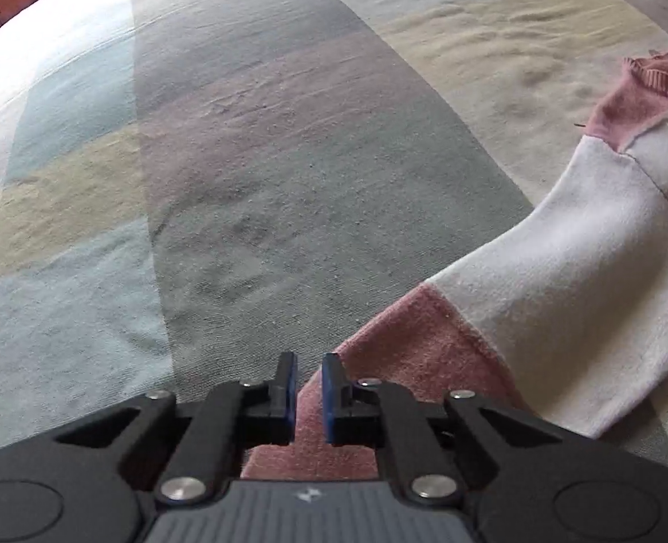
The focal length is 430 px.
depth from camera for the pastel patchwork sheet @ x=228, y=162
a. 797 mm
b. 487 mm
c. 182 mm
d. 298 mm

d.

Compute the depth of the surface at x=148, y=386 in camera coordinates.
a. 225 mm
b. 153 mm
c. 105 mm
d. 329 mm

a.

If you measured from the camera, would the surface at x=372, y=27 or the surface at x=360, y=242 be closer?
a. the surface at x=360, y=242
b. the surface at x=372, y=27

a.

